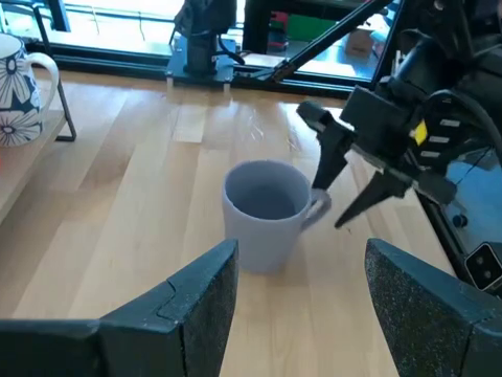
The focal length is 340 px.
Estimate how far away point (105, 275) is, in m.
0.344
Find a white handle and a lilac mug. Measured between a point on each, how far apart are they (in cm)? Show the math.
White handle: pixel (38, 58), depth ≈ 37.0 cm
Lilac mug: pixel (270, 197), depth ≈ 37.0 cm
Gap in the image plane ≈ 29.9 cm
Depth gap = 37.0 - 37.0 = 0.0 cm
Total distance = √(gap in the image plane² + depth gap²) = √(29.9² + 0.0²) = 29.9 cm
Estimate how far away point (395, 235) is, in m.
0.442
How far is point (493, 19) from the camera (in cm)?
29.9
